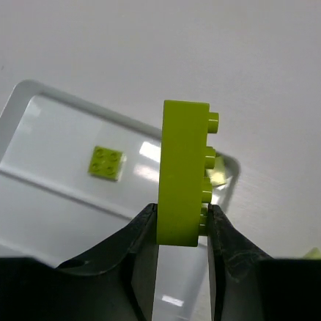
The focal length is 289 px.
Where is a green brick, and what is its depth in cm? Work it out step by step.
Location: (184, 172)
Edge pixels: (182, 245), (192, 102)
Apparent size = √((192 − 182)² + (245 − 102)²) = 143 px
Physical size ≈ 6.3 cm
Distance = focal length × physical size ÷ apparent size = 289 × 6.3 ÷ 143 = 12.7 cm
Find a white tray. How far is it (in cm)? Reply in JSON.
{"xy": [39, 140], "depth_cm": 33.5}
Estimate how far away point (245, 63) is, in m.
0.380
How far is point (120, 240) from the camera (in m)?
0.095
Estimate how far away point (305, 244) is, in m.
0.362
